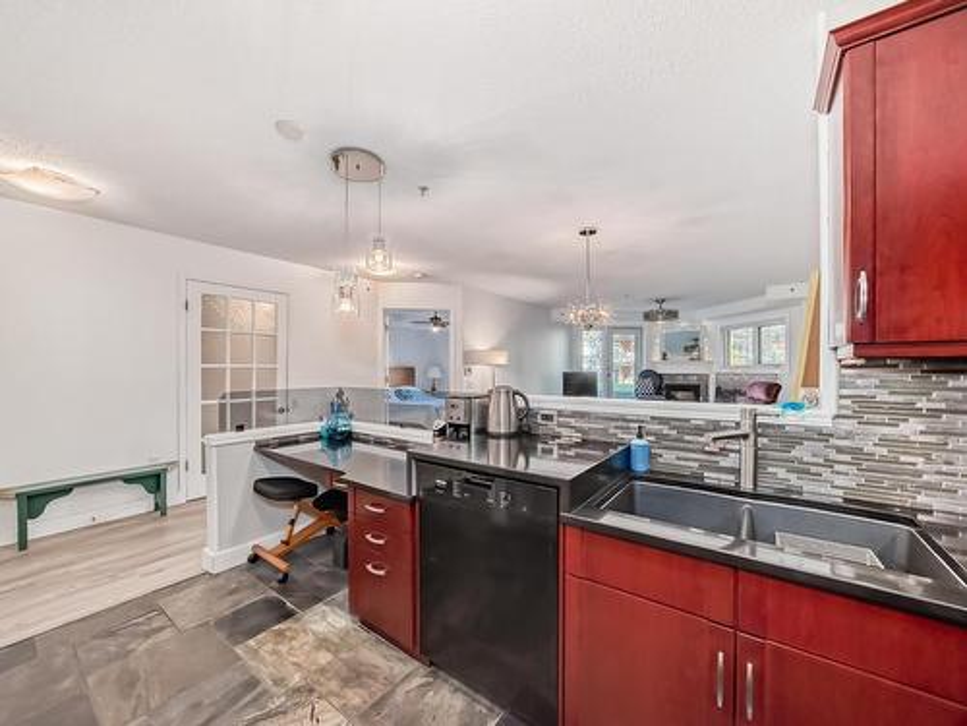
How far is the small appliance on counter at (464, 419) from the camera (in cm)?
214.1
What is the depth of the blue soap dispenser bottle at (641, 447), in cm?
169.6
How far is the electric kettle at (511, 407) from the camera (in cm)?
205.5
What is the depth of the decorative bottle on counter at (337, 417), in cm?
278.5
